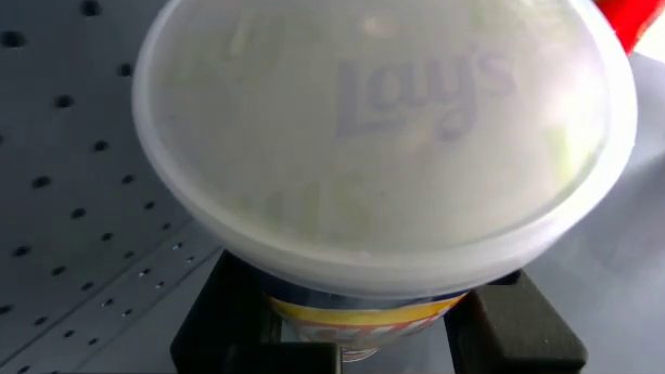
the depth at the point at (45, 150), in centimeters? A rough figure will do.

The estimated depth of the point at (45, 150) from the camera is 15 cm.

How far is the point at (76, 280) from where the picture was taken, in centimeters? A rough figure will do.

The point at (76, 280) lies at roughly 19 cm from the camera.

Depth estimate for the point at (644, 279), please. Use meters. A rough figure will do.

In this image, the depth of the point at (644, 279) is roughly 0.25 m.

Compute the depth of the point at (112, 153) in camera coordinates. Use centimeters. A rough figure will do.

Measured from the camera, the point at (112, 153) is 17 cm away.

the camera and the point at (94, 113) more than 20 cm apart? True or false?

False

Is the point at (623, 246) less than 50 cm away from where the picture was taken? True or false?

True

